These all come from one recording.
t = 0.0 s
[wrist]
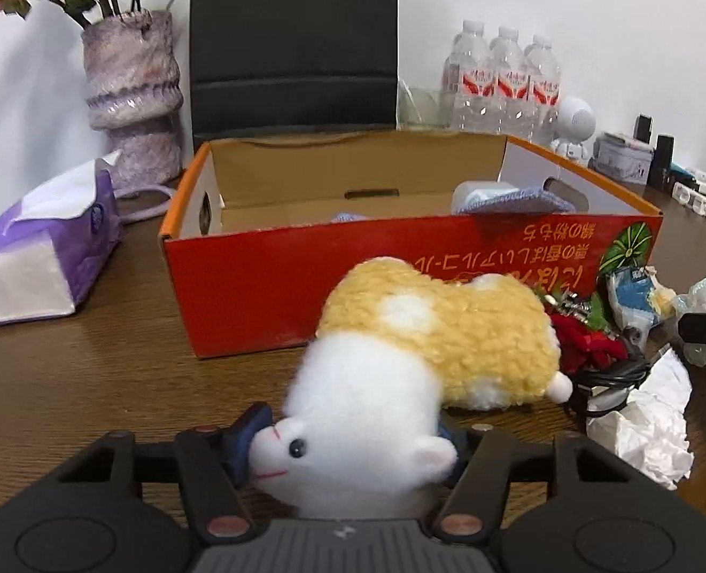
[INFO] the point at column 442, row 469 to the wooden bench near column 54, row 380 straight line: 8.5 inches
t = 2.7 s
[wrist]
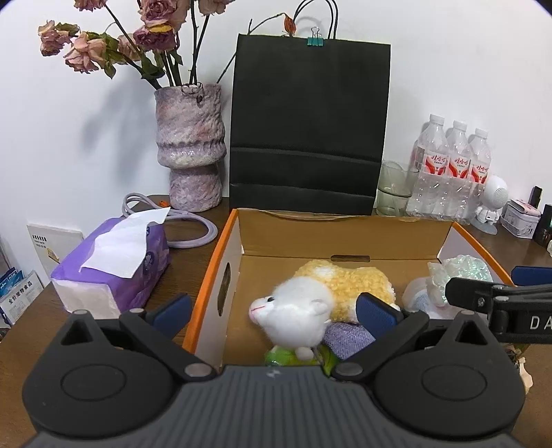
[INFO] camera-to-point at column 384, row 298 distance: 8.3 inches
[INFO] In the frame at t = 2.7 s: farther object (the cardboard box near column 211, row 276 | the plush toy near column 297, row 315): the cardboard box
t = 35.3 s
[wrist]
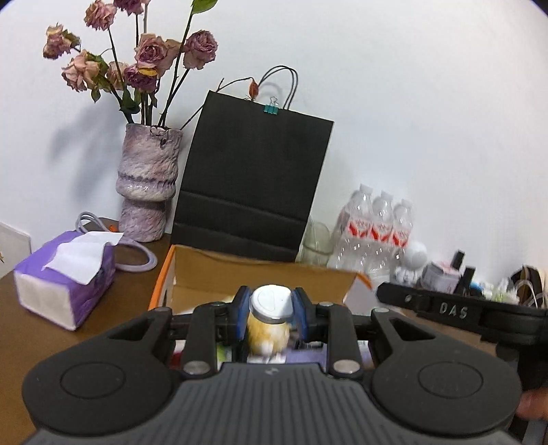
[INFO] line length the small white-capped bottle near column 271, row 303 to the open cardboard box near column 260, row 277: 10.7 inches
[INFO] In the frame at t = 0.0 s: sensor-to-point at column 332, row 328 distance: 5.6 inches
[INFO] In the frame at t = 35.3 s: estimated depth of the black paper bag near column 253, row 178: 18.7 inches
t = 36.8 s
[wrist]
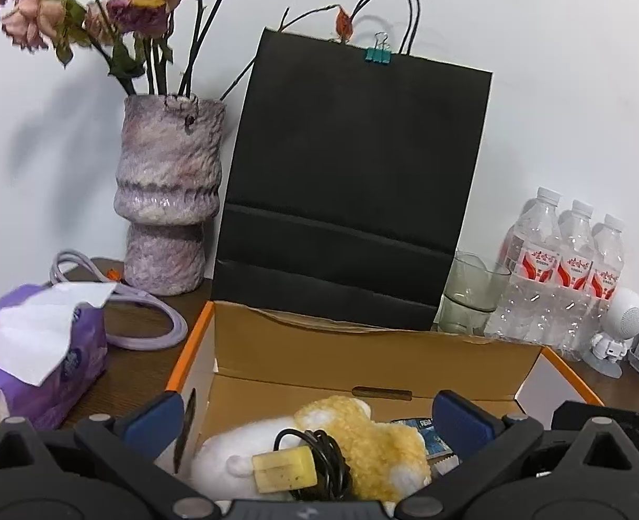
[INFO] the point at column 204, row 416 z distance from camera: 10.8 inches
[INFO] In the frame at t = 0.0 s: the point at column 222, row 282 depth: 6.9 inches
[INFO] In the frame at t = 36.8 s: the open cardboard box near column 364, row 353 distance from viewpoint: 12.8 inches
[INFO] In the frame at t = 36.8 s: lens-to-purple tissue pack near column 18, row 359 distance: 7.2 inches
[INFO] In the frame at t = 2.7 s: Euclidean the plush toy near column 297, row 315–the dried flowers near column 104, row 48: 17.7 inches
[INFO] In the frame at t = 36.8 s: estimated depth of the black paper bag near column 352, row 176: 15.8 inches
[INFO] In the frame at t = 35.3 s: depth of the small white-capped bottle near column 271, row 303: 5.3 inches
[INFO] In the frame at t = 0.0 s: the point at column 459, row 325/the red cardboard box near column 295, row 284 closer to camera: the point at column 459, row 325
